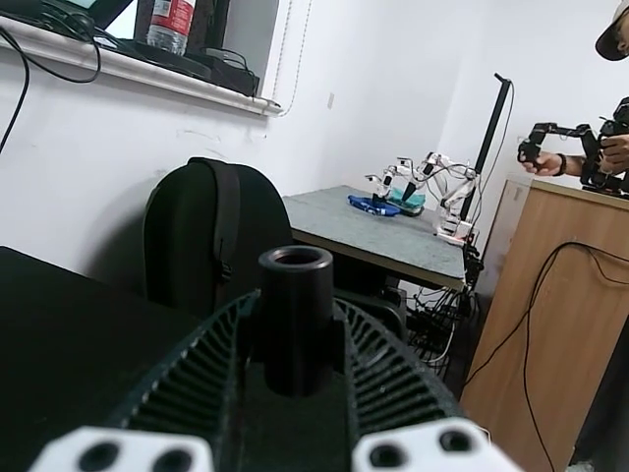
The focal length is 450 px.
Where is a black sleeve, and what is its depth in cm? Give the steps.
Location: (295, 339)
Endpoints: (292, 246), (292, 396)
Span in pixels = 396 - 246 = 150 px
Physical span ≈ 4.1 cm
Distance = focal length × physical span / span in pixels = 450 × 4.1 / 150 = 12.3 cm
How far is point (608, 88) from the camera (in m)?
1.92
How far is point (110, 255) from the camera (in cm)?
75.2
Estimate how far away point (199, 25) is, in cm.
90.5
